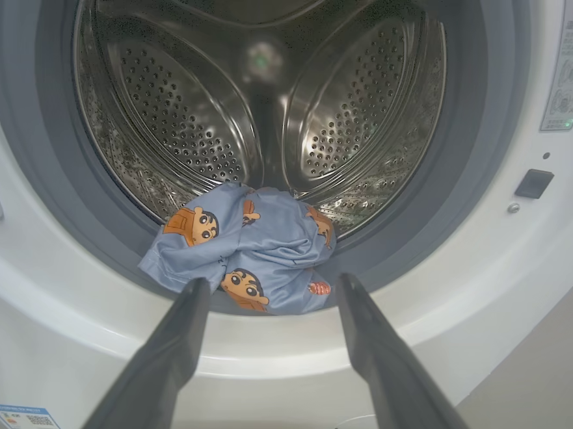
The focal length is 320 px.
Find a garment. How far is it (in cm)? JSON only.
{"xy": [246, 239], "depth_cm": 26.7}
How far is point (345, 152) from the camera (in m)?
0.587
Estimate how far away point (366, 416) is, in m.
0.424
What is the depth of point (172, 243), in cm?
26.3
